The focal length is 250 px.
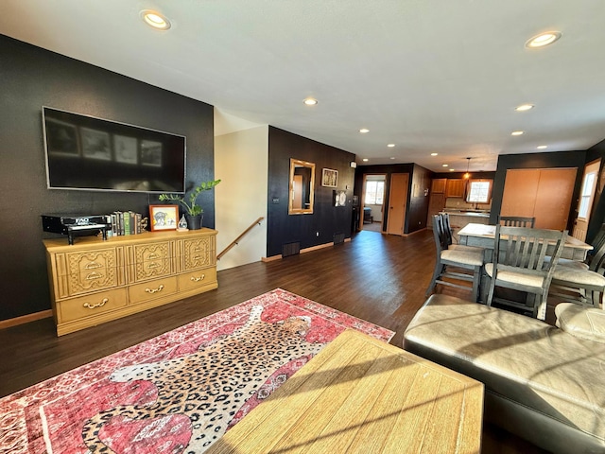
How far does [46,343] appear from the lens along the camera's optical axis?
6.83 feet

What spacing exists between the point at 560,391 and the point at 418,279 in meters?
3.00

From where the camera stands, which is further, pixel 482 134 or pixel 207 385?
pixel 482 134

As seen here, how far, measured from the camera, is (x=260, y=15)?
5.53 feet

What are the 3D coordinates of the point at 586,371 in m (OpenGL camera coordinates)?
(1.44, -0.73, -1.25)

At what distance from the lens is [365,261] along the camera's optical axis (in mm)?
5074

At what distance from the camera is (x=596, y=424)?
1060 millimetres

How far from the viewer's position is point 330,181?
629 centimetres

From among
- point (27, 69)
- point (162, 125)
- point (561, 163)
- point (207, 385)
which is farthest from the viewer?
point (561, 163)

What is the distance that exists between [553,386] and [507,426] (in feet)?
1.15

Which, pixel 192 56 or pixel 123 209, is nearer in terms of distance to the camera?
pixel 192 56

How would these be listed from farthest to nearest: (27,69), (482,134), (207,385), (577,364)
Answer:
(482,134)
(27,69)
(207,385)
(577,364)

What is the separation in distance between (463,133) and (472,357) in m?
4.42

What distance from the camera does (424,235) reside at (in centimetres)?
863

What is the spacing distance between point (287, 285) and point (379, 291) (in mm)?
1307

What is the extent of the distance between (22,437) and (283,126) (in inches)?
180

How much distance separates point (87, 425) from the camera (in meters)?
1.38

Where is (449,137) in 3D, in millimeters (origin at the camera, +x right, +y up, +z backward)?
(2877, 1749, -4824)

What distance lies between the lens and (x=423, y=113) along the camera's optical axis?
352 cm

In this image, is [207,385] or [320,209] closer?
[207,385]

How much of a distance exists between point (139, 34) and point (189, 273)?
94.9 inches

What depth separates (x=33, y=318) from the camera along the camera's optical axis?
7.98ft

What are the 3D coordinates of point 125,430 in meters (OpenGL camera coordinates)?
(-0.98, -1.13, -1.36)
